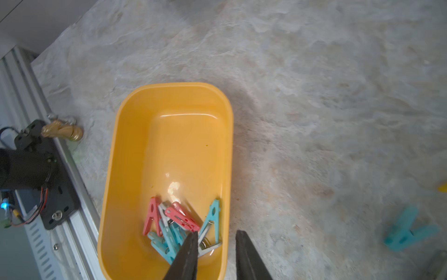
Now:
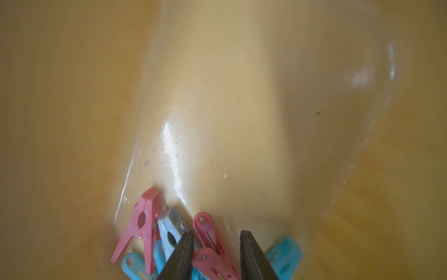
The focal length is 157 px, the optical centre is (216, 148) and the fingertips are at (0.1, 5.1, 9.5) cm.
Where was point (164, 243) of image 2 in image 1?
[162, 216]
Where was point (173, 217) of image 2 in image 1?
[165, 204]
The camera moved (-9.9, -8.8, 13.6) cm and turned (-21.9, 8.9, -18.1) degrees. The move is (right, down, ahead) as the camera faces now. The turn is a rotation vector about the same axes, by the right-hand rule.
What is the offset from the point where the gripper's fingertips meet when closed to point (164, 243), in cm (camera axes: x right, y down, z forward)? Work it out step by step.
In image 1: (162, 216)
Lens distortion: small
With the camera's turn undone = (162, 216) rotated by (21.9, -8.9, 18.1) degrees = (128, 132)
Parallax in y = 132 − 243 = -111 px
Pixels from centre = 132 − 148 = -16 px
Depth = (focal length × move down − pixels from centre × move ahead) / parallax = (157 × (-8.8) − (-16) × 13.6) / (-111) = (-1381.6 − (-217.6)) / (-111) = -1164 / (-111) = 10.5 cm
Right of the camera ≈ -3.5 cm
Down from the camera ≈ 5.9 cm
From the fingertips = (right, down, depth) − fingertips = (-3.5, 5.9, 10.5) − (0.1, 5.1, 9.5) = (-3.6, 0.8, 1.0) cm
If I closed now, would that point be between the fingertips? maybe
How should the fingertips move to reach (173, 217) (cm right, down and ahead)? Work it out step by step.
In image 1: (165, 204)
Lens distortion: small
With the camera's turn undone = (165, 204) rotated by (21.9, -8.9, 18.1) degrees = (133, 121)
Parallax in y = 121 − 217 = -96 px
Pixels from centre = 121 − 148 = -27 px
Depth = (focal length × move down − pixels from centre × move ahead) / parallax = (157 × (-8.8) − (-27) × 13.6) / (-96) = (-1381.6 − (-367.2)) / (-96) = -1014.4 / (-96) = 10.6 cm
Right of the camera ≈ -2.9 cm
Down from the camera ≈ 4.3 cm
From the fingertips = (right, down, depth) − fingertips = (-2.9, 4.3, 10.6) − (0.1, 5.1, 9.5) = (-3.0, -0.8, 1.1) cm
If I closed now, would that point be between the fingertips? maybe
